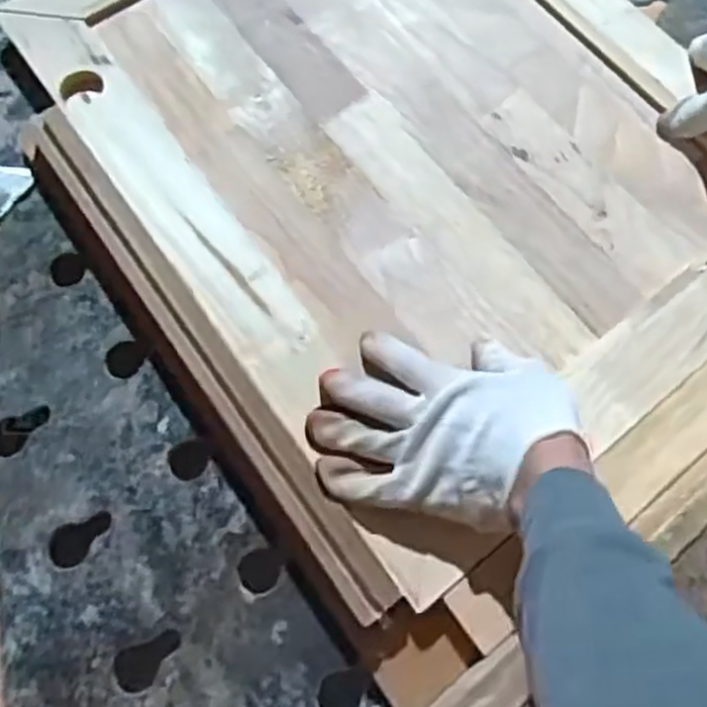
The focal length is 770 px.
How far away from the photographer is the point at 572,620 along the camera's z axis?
30.8 cm

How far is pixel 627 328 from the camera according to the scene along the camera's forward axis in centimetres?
52.7

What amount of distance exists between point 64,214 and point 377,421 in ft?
0.946

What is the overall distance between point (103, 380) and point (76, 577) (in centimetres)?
12.6

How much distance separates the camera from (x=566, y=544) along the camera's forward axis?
0.344 metres

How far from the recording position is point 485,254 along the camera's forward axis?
0.559 metres

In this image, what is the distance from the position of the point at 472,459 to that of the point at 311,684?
0.173 meters

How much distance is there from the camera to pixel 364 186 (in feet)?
1.883

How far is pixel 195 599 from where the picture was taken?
1.731 ft

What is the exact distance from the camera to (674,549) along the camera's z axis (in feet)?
1.320

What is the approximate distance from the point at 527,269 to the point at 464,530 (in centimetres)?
18.8

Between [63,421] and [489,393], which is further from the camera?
[63,421]

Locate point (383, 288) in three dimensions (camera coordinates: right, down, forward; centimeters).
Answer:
(2.3, -4.9, 55.4)

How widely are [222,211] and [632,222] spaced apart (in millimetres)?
308

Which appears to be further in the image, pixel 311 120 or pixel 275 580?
pixel 311 120

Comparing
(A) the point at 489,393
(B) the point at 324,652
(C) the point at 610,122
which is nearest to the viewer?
(A) the point at 489,393

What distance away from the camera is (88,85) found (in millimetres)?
609

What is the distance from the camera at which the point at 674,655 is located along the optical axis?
28.5 cm

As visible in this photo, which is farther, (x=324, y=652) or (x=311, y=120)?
(x=311, y=120)

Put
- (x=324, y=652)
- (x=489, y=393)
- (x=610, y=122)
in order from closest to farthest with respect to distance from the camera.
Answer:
1. (x=489, y=393)
2. (x=324, y=652)
3. (x=610, y=122)

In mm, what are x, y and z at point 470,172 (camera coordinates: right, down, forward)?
(92, -142, 581)

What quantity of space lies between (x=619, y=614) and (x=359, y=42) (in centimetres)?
48.2

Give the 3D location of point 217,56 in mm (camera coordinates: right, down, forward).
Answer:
(-111, -243, 610)
